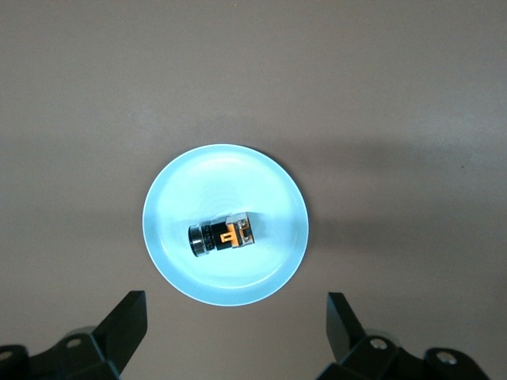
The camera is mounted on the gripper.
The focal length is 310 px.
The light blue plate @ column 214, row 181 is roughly 0.185 m across.
